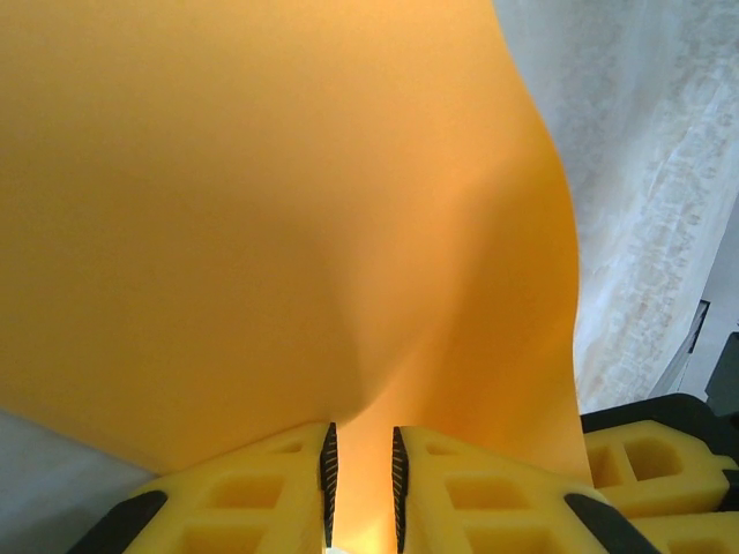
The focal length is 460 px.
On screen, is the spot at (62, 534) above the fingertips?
Nope.
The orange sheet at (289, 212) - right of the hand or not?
nope
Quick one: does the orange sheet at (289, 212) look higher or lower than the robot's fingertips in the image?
The orange sheet at (289, 212) is higher in the image.
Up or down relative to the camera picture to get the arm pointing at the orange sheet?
Should be up.
